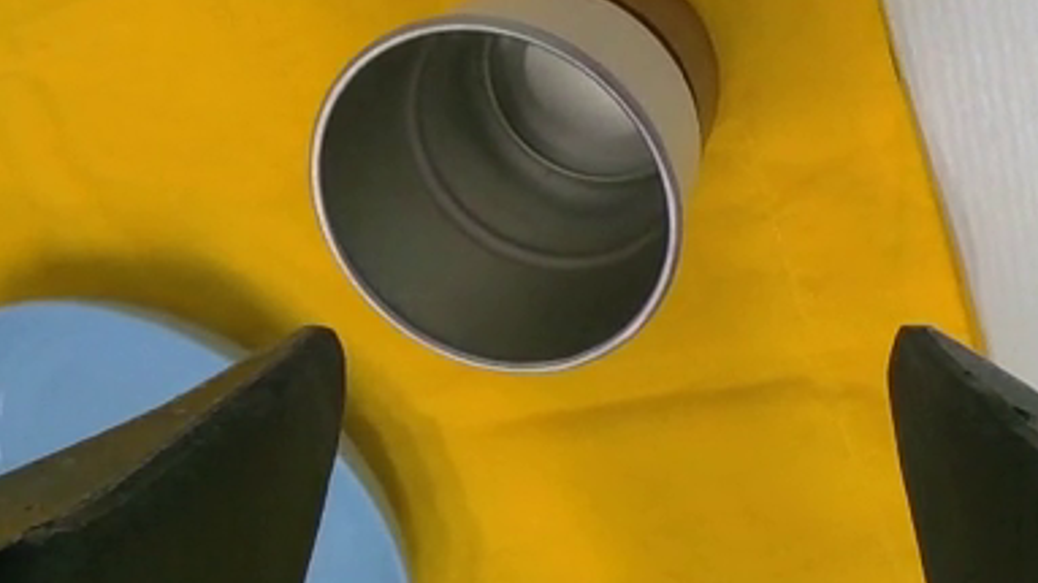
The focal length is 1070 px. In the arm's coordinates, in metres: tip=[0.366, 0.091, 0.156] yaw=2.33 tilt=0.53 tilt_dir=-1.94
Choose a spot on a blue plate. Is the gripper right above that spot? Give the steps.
Blue plate: pixel (28, 378)
Spot straight below the gripper: (693, 183)
Gap right in the picture ≈ -0.246 m
Gap up in the picture ≈ -0.129 m
Picture right, in the arm's axes = (cos(yaw), sin(yaw)) = (cos(2.33), sin(2.33)) = (-0.688, 0.725)
Picture up, in the arm's axes = (-sin(yaw), cos(yaw)) = (-0.725, -0.688)
Move = gap right × picture right + gap up × picture up = -0.246 × (-0.688, 0.725) + (-0.129) × (-0.725, -0.688) = (0.263, -0.090) m
Goal = tip + move = (0.366, 0.091) + (0.263, -0.090) = (0.629, 0.001) m
Distance to move = √(0.263² + (-0.090)²) = 0.278 m
Lined up (within 0.02 m)? 0.278 ≥ 0.02, so no
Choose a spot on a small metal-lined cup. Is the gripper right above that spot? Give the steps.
Small metal-lined cup: pixel (510, 145)
Spot straight below the gripper: (693, 183)
Gap right in the picture ≈ -0.062 m
Gap up in the picture ≈ -0.023 m, ignoring height (the point only appears above the landing spot because of the viewpoint)
Picture right, in the arm's axes = (cos(yaw), sin(yaw)) = (cos(2.33), sin(2.33)) = (-0.688, 0.725)
Picture up, in the arm's axes = (-sin(yaw), cos(yaw)) = (-0.725, -0.688)
Move = gap right × picture right + gap up × picture up = -0.062 × (-0.688, 0.725) + (-0.023) × (-0.725, -0.688) = (0.059, -0.029) m
Goal = tip + move = (0.366, 0.091) + (0.059, -0.029) = (0.425, 0.062) m
Distance to move = √(0.059² + (-0.029)²) = 0.066 m
Lined up (within 0.02 m)? 0.066 ≥ 0.02, so no
